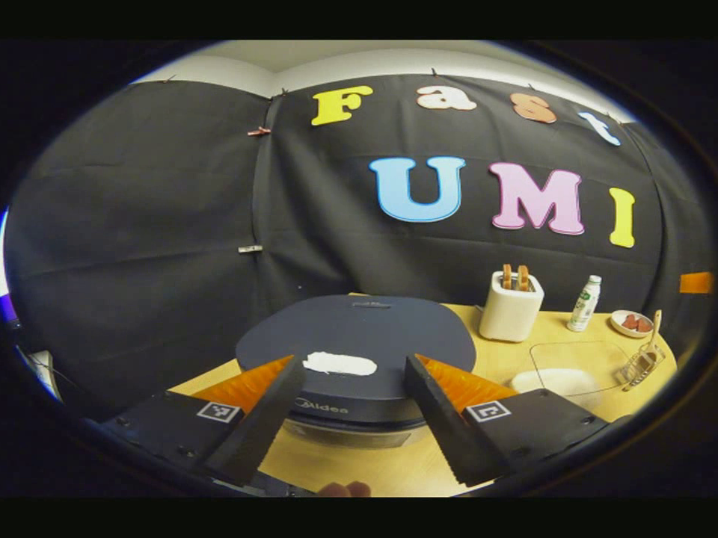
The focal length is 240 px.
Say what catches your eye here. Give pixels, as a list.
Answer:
- wire chopstick holder [642,362]
- rice cooker [354,329]

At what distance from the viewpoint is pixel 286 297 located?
103.5 centimetres

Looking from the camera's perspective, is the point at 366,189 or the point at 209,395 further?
the point at 366,189

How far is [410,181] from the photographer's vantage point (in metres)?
0.745

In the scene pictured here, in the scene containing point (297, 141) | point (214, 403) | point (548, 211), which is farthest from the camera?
point (297, 141)

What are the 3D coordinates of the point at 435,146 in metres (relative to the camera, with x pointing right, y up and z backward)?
(0.259, 0.471, -0.677)

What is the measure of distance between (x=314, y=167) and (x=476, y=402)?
2.941ft

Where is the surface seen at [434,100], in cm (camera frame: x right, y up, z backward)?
(27.0, 67.7, -60.9)

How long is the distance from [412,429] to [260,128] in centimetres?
115.9

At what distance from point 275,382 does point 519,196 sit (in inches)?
33.49

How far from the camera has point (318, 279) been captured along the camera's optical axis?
970 millimetres

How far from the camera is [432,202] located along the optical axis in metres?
0.752

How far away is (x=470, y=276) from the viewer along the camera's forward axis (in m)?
0.778

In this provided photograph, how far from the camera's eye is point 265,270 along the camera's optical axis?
100.9cm

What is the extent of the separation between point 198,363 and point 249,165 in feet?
3.169

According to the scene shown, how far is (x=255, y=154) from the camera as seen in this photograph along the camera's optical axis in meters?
0.862

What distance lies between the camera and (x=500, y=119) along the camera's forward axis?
0.562m
